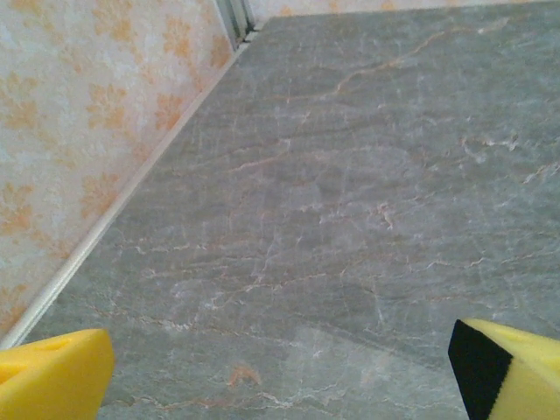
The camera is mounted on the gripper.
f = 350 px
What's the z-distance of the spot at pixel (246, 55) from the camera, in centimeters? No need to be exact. 43 centimeters
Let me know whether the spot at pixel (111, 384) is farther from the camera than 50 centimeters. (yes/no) no
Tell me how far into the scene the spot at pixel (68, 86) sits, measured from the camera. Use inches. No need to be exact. 13 inches
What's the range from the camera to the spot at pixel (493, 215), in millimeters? 222 millimeters
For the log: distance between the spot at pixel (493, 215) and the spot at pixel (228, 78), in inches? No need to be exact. 12 inches
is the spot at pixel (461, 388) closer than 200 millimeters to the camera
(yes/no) yes
